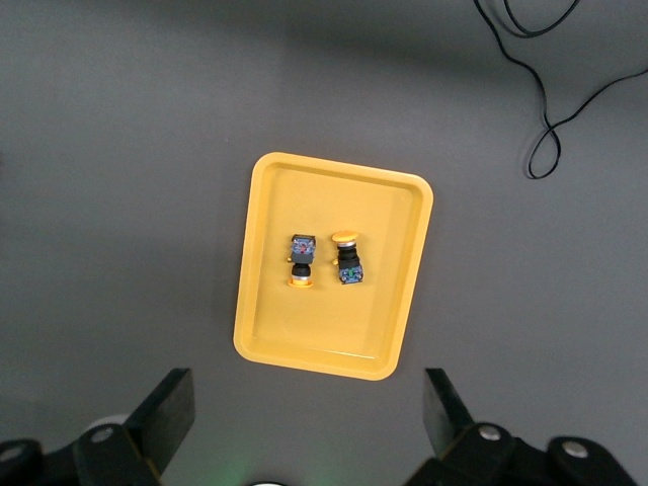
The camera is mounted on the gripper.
The camera is separated from the spot at pixel [462, 152] by 0.581 metres.
The estimated depth of the spot at pixel [381, 268] from the camera is 0.620 metres.
The 3D distance between the spot at pixel [447, 251] and the spot at pixel [2, 232] comes to 0.715 metres.
The spot at pixel [349, 400] lies at roughly 0.675 metres from the camera.
The distance from the camera to the spot at pixel [4, 276] is 0.645 metres.
The real-world distance between the spot at pixel [381, 268] and the spot at pixel [4, 276] is approximately 0.622 metres.
In camera coordinates, the spot at pixel [242, 178] has a depth of 0.600 metres.
